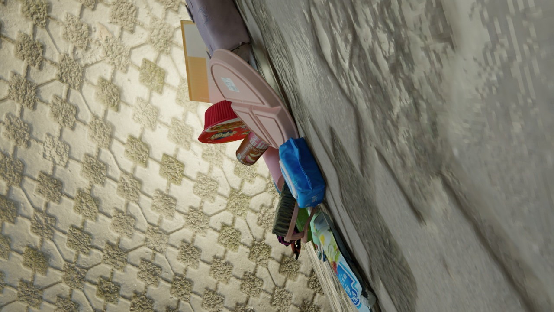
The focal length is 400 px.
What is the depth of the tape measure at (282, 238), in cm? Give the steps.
Edge pixels: (279, 242), (299, 231)
True size across the view ≈ 5.8 cm
Size in the image = √((299 - 279)² + (242 - 231)²) = 23 px
Distance = focal length × true size / size in the image = 400 × 5.8 / 23 = 100.9 cm
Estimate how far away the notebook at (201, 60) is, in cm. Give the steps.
Edge pixels: (181, 20), (207, 102)
True size across the view ≈ 21.2 cm
Size in the image = √((207 - 181)² + (102 - 20)²) = 86 px
Distance = focal length × true size / size in the image = 400 × 21.2 / 86 = 98.6 cm
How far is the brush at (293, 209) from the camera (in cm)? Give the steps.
Edge pixels: (286, 183), (273, 233)
True size across the view ≈ 9.7 cm
Size in the image = √((286 - 273)² + (233 - 183)²) = 52 px
Distance = focal length × true size / size in the image = 400 × 9.7 / 52 = 74.6 cm
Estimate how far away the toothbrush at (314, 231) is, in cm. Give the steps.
Edge pixels: (316, 208), (319, 259)
True size across the view ≈ 11.9 cm
Size in the image = √((319 - 316)² + (259 - 208)²) = 51 px
Distance = focal length × true size / size in the image = 400 × 11.9 / 51 = 93.3 cm
